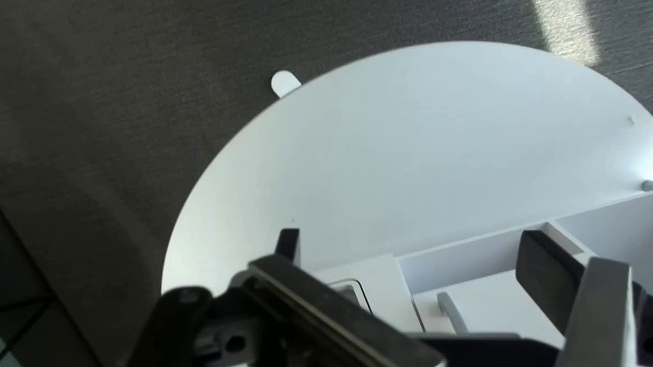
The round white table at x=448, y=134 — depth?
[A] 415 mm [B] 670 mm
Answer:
[B] 670 mm
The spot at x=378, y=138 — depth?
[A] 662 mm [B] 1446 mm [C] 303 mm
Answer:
[A] 662 mm
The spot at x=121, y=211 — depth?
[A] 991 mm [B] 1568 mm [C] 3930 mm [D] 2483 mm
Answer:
[B] 1568 mm
